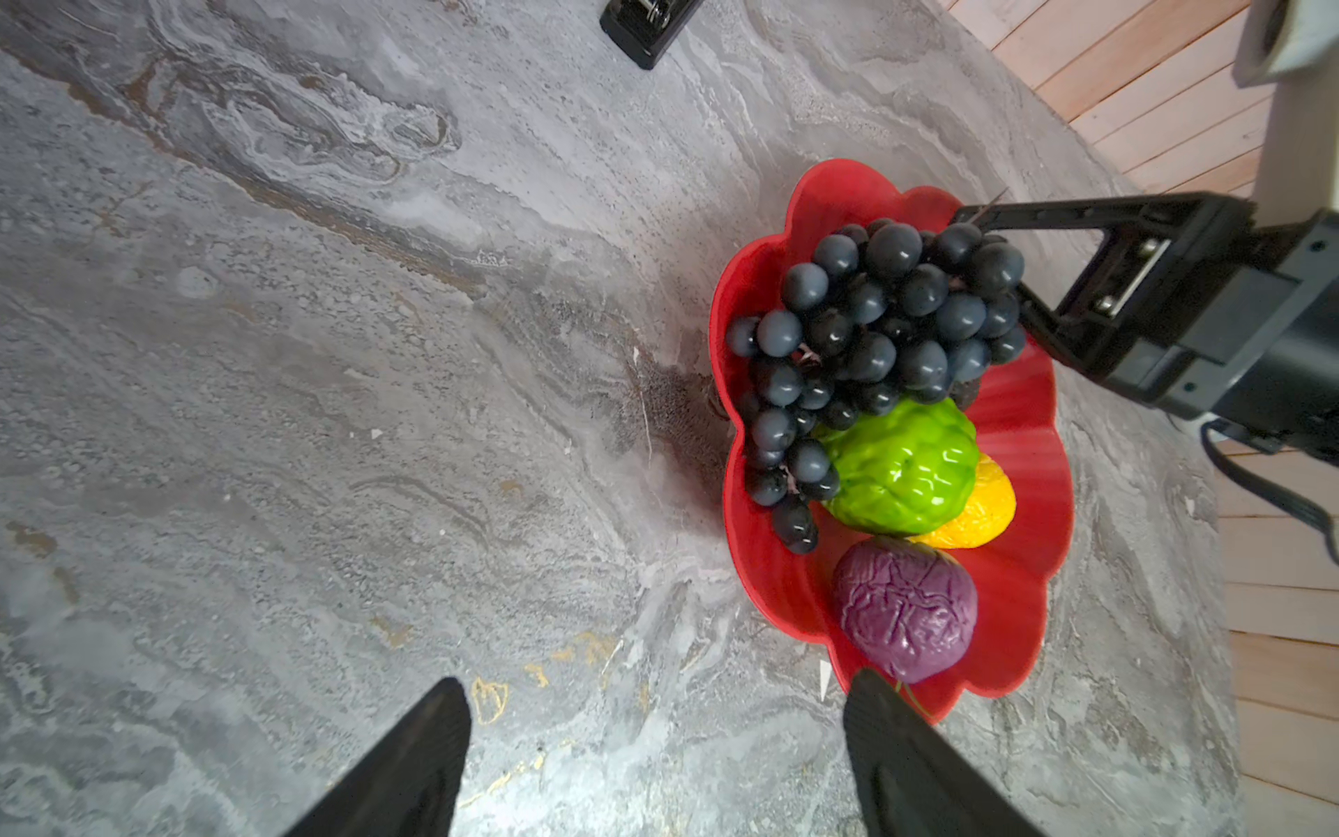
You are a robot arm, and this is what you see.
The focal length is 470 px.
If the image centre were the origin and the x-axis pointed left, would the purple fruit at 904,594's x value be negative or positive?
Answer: negative
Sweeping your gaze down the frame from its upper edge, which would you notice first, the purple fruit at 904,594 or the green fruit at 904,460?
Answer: the green fruit
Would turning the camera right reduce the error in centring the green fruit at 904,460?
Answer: yes
